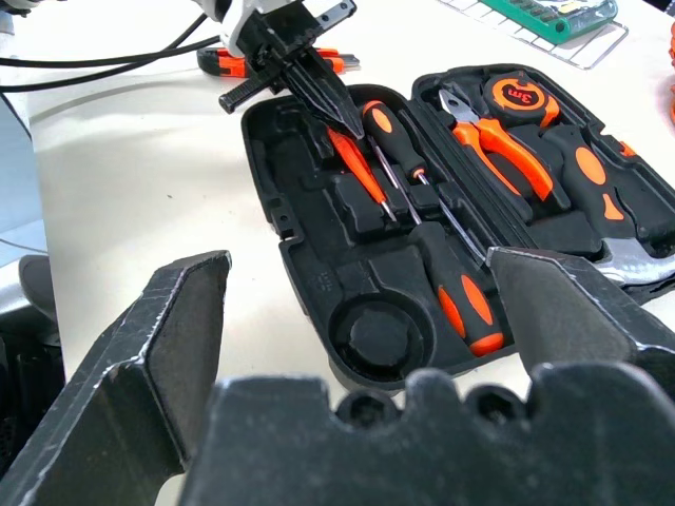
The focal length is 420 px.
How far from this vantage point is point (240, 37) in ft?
0.892

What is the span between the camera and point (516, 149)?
30.4 centimetres

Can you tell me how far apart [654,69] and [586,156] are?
23.1cm

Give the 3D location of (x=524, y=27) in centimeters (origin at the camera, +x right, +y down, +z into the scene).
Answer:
(20.7, -24.7, 45.9)

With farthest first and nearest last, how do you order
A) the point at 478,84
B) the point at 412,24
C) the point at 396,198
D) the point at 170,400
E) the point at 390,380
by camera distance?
1. the point at 412,24
2. the point at 478,84
3. the point at 396,198
4. the point at 390,380
5. the point at 170,400

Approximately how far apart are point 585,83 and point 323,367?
1.267 ft

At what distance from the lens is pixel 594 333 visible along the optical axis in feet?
0.213

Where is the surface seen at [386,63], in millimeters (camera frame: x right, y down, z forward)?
(48, -181, 400)

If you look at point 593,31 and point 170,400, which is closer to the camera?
point 170,400

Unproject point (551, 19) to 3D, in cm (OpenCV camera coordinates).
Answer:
(22.8, -24.8, 44.4)

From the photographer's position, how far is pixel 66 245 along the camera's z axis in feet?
0.855

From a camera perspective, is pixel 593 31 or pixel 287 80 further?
pixel 593 31

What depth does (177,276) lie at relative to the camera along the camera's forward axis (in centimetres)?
7.3

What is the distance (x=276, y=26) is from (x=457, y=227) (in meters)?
0.172

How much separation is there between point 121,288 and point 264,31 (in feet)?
0.597

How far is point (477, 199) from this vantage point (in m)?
0.273

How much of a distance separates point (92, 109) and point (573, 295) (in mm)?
380

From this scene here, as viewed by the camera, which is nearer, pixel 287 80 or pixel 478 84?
pixel 287 80

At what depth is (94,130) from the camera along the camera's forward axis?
0.324 meters

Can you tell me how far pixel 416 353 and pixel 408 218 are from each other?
0.094 meters

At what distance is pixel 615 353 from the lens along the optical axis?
6.0 centimetres

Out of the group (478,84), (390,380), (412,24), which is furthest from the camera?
(412,24)

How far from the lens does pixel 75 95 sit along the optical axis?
0.346 m
